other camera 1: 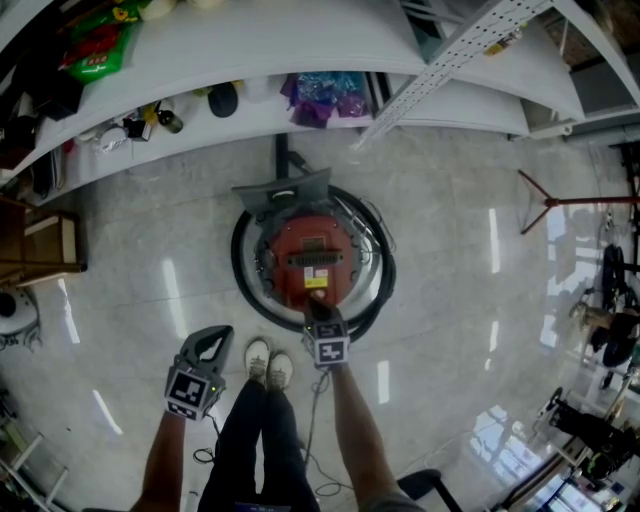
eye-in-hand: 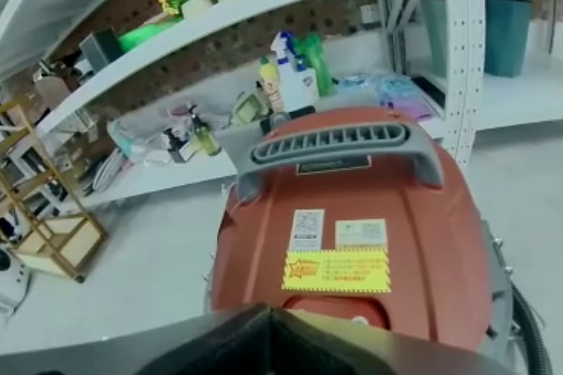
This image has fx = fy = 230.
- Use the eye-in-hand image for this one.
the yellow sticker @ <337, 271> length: 63 mm
